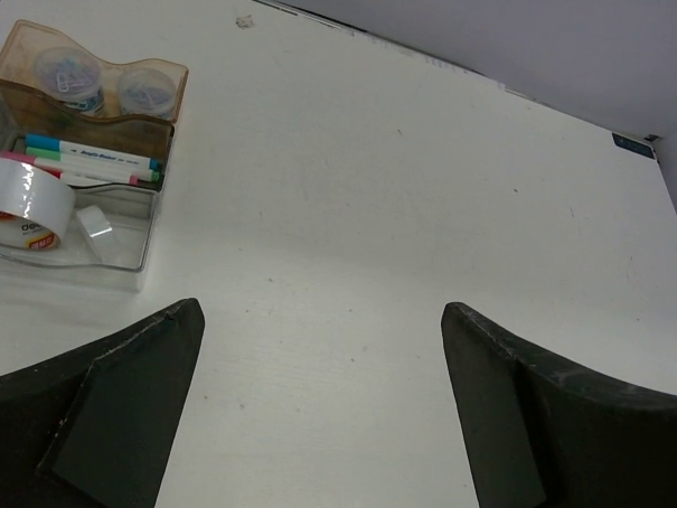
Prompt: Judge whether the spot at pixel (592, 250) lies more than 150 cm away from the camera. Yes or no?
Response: no

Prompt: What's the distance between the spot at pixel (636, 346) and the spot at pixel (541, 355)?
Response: 68 cm

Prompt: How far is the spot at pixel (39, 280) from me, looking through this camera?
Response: 39 cm

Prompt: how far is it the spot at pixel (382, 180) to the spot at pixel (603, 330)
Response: 38 cm

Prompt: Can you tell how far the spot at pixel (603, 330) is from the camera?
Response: 62 cm

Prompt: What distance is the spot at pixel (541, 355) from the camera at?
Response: 9 cm

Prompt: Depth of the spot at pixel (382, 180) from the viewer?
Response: 59 cm

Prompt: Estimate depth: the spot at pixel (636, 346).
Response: 64 cm

